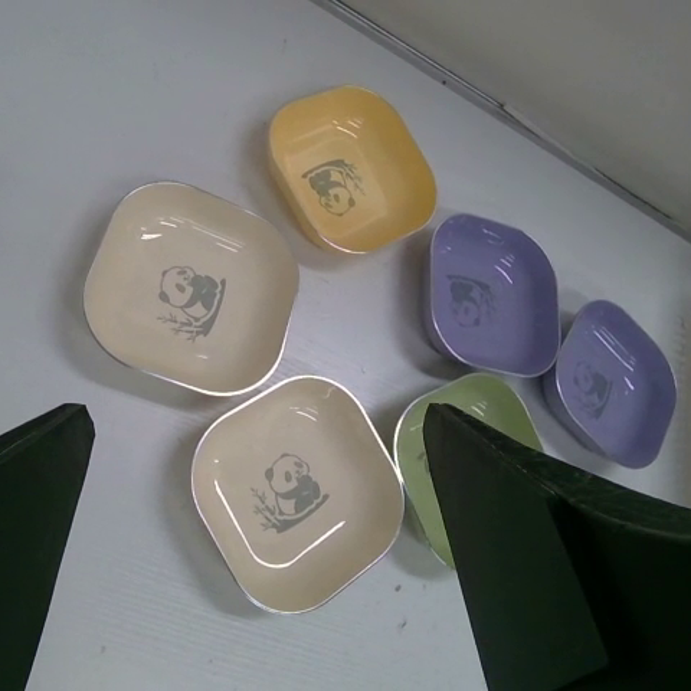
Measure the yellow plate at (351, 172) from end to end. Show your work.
Physical span ≈ 13.8 cm
Edges: (314, 96), (387, 243)
Apparent span = √((387 − 314)² + (243 − 96)²) = 164 px
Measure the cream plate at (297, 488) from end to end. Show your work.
Physical span ≈ 14.4 cm
Edges: (249, 401), (348, 584)
Apparent span = √((348 − 249)² + (584 − 401)²) = 208 px
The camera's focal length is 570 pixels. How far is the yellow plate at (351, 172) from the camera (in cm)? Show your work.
Depth = focal length × physical span ÷ apparent span = 570 × 13.8 ÷ 164 = 48.0 cm
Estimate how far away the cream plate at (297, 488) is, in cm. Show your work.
Depth = focal length × physical span ÷ apparent span = 570 × 14.4 ÷ 208 = 39.5 cm
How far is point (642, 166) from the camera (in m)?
0.65
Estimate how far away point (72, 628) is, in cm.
34.4
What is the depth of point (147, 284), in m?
0.41
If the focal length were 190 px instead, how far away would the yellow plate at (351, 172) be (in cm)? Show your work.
Depth = focal length × physical span ÷ apparent span = 190 × 13.8 ÷ 164 = 16.0 cm
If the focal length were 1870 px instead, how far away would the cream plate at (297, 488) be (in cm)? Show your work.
Depth = focal length × physical span ÷ apparent span = 1870 × 14.4 ÷ 208 = 129.5 cm
